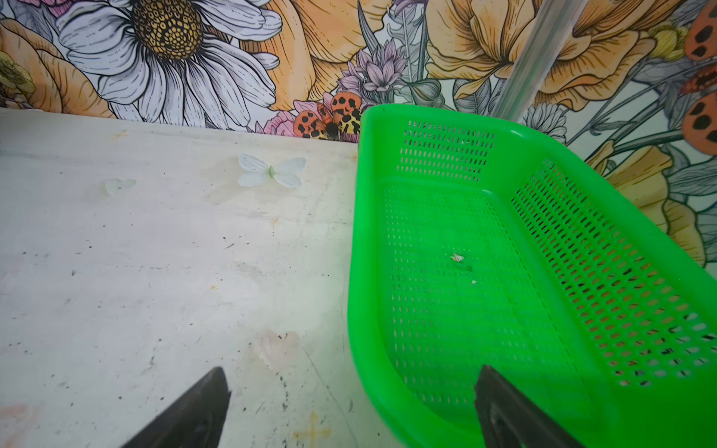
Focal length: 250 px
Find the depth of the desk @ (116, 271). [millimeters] 240 millimetres
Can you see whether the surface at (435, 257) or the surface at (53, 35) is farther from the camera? The surface at (53, 35)
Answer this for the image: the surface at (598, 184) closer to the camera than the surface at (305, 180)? Yes
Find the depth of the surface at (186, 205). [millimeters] 309 millimetres
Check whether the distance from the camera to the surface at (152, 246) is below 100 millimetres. No
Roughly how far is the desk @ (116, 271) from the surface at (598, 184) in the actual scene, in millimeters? 486 millimetres
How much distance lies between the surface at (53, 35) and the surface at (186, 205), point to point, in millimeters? 358 millimetres
